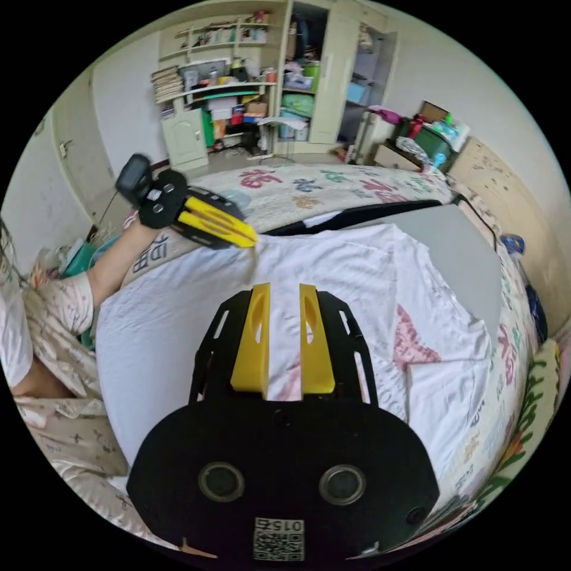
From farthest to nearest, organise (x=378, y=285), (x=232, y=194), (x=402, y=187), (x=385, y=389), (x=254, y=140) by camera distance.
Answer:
(x=254, y=140)
(x=402, y=187)
(x=232, y=194)
(x=378, y=285)
(x=385, y=389)

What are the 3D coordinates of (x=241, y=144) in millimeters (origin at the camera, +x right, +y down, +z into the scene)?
(-729, -2480, 2173)

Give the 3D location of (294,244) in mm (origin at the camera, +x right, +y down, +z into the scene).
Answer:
(22, -91, 327)

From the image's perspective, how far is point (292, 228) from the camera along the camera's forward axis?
0.387m

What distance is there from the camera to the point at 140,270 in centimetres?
30.7

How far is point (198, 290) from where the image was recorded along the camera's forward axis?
0.919ft

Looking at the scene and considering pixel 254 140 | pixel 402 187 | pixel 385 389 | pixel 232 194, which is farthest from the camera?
pixel 254 140

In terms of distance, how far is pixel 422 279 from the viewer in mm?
329

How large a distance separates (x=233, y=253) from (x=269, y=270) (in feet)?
0.288

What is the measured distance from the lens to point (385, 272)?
1.054 ft

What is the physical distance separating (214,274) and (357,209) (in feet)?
1.425

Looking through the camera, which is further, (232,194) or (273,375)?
(232,194)

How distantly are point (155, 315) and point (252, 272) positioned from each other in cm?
19.9

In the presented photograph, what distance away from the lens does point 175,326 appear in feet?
0.806

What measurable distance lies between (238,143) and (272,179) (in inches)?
110.13

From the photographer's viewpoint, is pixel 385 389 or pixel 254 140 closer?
pixel 385 389

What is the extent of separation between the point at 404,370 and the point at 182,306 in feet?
1.332

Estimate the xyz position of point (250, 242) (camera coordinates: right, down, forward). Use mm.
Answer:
(-64, -90, 312)

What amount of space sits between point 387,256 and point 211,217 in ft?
1.231

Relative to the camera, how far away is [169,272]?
0.968ft

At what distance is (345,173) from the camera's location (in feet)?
2.103

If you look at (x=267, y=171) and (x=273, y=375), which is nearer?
(x=273, y=375)

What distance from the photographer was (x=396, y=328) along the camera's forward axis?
10.53 inches
